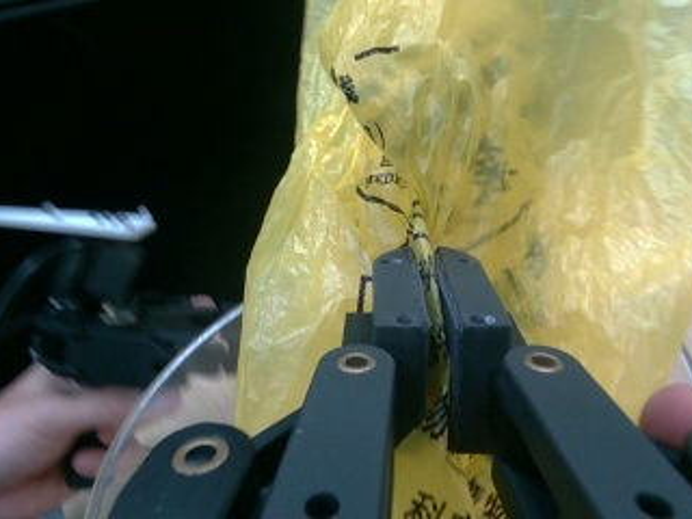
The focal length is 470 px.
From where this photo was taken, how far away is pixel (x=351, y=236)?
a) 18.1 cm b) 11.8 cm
b
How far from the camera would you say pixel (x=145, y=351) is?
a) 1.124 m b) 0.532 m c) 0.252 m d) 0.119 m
c
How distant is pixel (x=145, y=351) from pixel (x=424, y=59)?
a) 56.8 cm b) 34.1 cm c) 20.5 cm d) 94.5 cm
c
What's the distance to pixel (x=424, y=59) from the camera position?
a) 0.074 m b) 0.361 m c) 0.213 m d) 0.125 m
d
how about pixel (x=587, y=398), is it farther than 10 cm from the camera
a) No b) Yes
a
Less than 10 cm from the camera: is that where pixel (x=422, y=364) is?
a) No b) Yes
b
